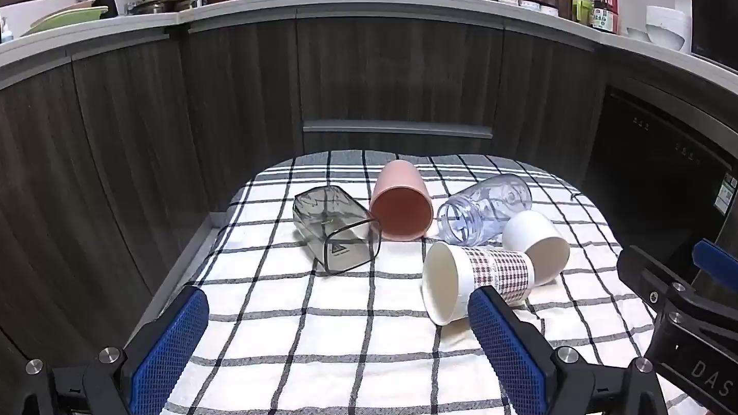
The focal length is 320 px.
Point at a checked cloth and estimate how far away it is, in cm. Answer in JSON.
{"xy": [342, 364], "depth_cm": 23.0}
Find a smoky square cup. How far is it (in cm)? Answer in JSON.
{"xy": [334, 228], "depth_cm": 29.9}
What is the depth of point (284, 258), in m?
0.344
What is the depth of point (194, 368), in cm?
21.8
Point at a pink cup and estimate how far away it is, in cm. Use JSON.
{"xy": [401, 203], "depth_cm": 35.2}
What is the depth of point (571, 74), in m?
0.742
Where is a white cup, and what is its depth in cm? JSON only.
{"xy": [537, 244], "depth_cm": 26.3}
